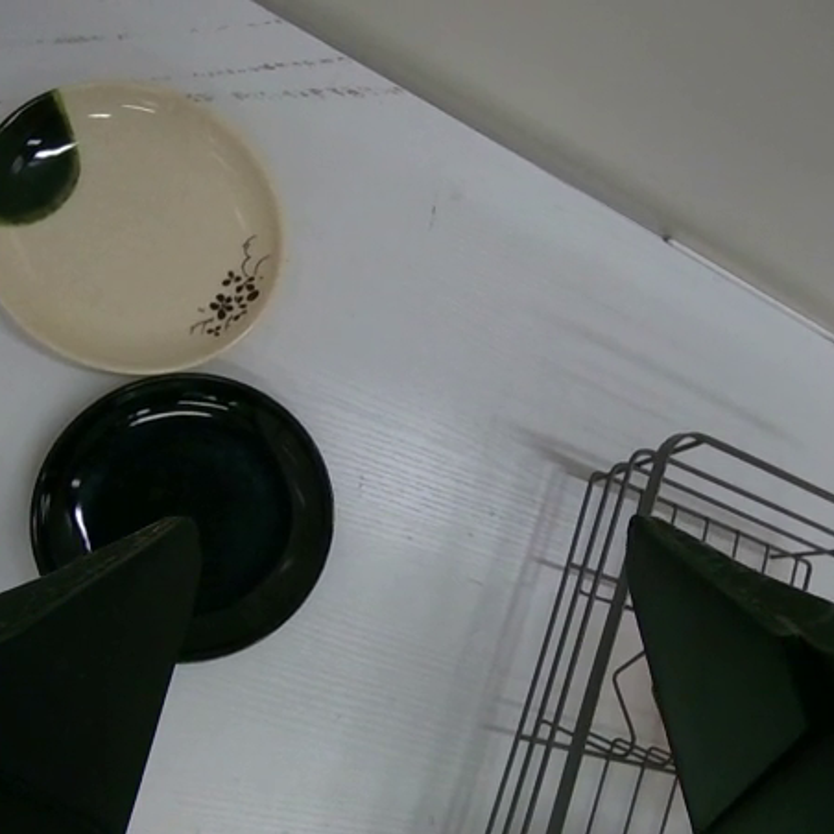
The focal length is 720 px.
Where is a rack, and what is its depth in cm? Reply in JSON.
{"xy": [587, 810], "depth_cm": 47.8}
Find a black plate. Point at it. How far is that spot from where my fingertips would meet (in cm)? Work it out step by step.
Where the fingertips would meet: at (406, 532), depth ~ 14.9 cm
Black plate: at (202, 447), depth ~ 38.3 cm
Ahead = object depth - fingertip depth = 38.3 - 14.9 = 23.4 cm
Right of the fingertips ~ -11.8 cm
Down from the fingertips ~ -1.9 cm
Total distance = sqrt(ahead**2 + right**2 + down**2) = sqrt(23.4**2 + (-11.8)**2 + (-1.9)**2) = 26.3 cm
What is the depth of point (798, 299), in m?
0.565
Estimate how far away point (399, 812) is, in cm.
42.8
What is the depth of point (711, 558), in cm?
11.4
